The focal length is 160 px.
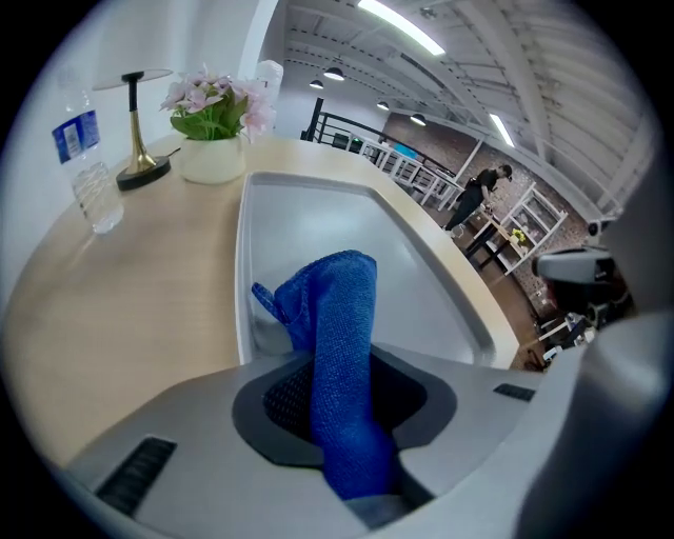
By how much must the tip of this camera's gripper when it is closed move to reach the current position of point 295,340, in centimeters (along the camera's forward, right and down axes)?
(0.2, -4.0, 0.3)

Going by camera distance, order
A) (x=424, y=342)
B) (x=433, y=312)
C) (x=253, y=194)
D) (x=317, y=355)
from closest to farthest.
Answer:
(x=317, y=355)
(x=424, y=342)
(x=433, y=312)
(x=253, y=194)

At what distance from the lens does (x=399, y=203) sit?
16.22 inches

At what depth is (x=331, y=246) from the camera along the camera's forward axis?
18.9cm

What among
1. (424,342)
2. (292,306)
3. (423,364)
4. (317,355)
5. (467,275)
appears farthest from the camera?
(467,275)

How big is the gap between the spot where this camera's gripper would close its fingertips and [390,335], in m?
0.051

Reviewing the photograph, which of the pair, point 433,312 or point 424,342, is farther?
point 433,312

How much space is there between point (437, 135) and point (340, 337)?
653.1cm

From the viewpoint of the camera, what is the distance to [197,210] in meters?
0.173

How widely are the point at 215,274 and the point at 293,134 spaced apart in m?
5.404

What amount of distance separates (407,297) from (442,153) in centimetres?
611.1

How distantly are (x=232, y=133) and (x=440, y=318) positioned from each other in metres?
0.411

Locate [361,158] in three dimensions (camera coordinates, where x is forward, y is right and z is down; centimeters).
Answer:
(70.2, 11.9, -54.5)

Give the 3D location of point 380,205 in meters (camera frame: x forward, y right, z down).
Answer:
(0.313, 0.089, -0.128)

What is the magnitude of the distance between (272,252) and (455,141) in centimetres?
621.9

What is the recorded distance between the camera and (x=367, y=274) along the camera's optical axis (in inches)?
4.53

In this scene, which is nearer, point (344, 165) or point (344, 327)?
point (344, 327)

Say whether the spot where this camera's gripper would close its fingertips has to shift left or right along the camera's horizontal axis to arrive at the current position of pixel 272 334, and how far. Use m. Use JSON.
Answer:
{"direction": "left", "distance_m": 0.056}

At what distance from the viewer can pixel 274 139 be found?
1.687 ft

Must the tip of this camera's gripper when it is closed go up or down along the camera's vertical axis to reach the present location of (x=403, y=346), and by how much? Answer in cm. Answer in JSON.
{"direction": "down", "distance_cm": 2.2}

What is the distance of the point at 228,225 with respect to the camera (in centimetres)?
17.4

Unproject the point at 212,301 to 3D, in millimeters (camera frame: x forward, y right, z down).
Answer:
(114, -108, 30)

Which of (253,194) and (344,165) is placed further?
(344,165)

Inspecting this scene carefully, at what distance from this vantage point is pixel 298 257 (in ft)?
0.532

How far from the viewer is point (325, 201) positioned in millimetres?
257

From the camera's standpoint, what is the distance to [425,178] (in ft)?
12.080

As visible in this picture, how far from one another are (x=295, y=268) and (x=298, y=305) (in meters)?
0.049
